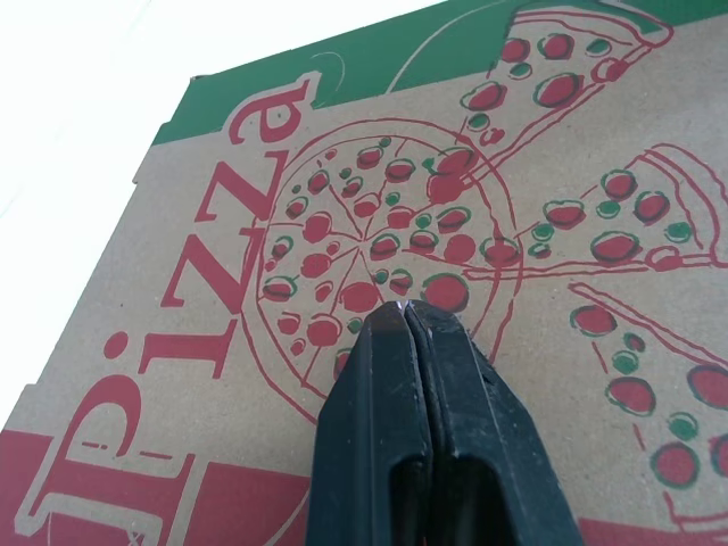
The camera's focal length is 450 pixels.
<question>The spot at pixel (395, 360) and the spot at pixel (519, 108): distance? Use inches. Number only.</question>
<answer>3.3</answer>
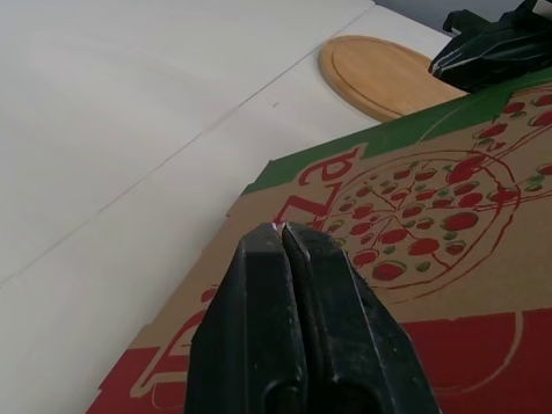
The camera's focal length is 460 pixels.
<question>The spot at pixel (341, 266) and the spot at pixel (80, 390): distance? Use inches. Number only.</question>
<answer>7.5</answer>
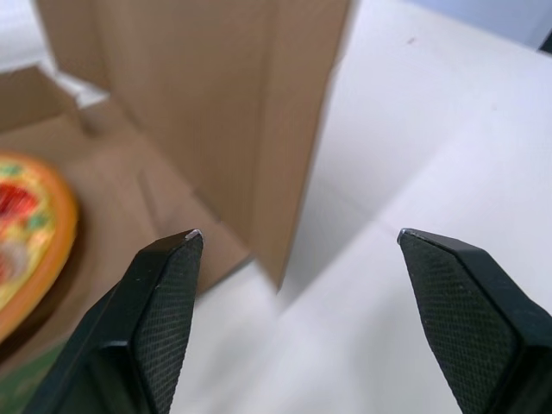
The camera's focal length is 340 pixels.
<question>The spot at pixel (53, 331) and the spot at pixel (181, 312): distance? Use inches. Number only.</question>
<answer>5.8</answer>
